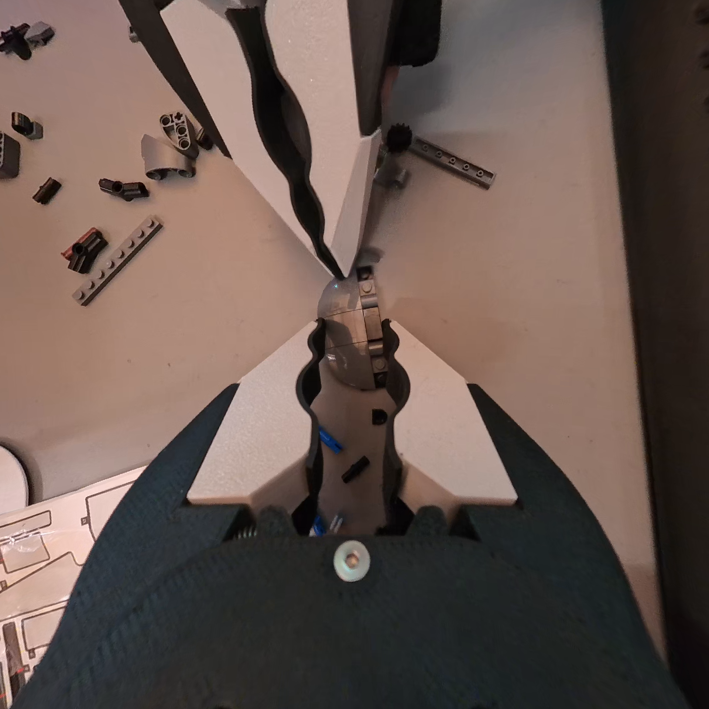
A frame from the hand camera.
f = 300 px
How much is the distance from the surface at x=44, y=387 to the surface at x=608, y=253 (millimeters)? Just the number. 316
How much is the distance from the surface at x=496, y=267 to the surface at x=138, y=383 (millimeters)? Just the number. 206
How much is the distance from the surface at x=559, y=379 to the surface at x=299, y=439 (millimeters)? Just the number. 141
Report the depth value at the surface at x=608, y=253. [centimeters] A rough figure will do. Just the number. 15
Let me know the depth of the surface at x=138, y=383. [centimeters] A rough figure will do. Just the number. 17
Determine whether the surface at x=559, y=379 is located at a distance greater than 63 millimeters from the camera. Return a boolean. True
